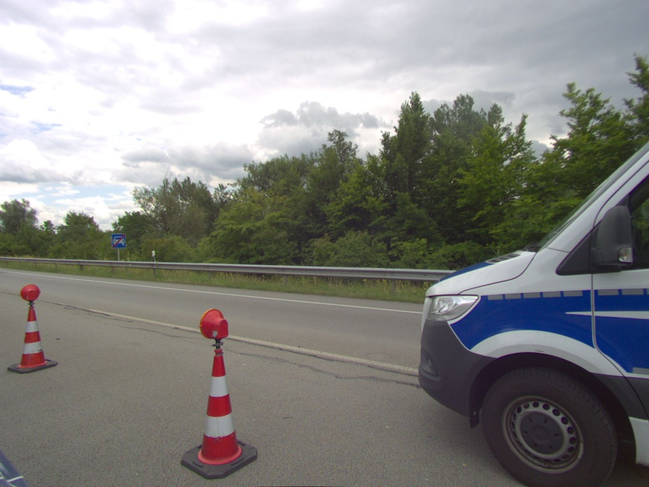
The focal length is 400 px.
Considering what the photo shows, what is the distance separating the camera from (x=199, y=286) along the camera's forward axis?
49.6 feet

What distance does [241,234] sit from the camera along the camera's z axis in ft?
66.6

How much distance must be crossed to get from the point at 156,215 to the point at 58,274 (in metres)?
27.8

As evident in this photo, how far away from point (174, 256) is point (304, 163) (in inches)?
2173

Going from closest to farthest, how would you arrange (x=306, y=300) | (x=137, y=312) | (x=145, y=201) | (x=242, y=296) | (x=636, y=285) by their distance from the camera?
(x=636, y=285)
(x=137, y=312)
(x=306, y=300)
(x=242, y=296)
(x=145, y=201)

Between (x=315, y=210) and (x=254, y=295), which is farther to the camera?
(x=315, y=210)

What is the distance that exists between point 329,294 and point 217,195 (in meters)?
70.3

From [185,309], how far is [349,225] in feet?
39.7

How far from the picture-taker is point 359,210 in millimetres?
20054

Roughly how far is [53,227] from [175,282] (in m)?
69.2

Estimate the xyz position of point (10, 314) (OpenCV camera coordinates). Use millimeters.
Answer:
(-7315, 1603, 9070)

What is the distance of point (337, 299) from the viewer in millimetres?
11135

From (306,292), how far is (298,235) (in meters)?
9.41

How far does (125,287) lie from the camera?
15.3 metres

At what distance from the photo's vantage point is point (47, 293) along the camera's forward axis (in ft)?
44.4

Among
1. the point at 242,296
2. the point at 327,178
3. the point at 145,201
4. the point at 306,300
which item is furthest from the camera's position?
the point at 145,201

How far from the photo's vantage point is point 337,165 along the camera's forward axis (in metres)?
21.5

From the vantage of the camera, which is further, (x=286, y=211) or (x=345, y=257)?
(x=286, y=211)

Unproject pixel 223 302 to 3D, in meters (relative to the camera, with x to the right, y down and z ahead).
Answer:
(-2.75, 1.55, 10.88)

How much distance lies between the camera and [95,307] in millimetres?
10106

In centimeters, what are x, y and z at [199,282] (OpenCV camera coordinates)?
(-481, 147, 1536)

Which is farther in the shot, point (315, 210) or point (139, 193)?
point (139, 193)

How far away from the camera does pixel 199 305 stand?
10.1 m
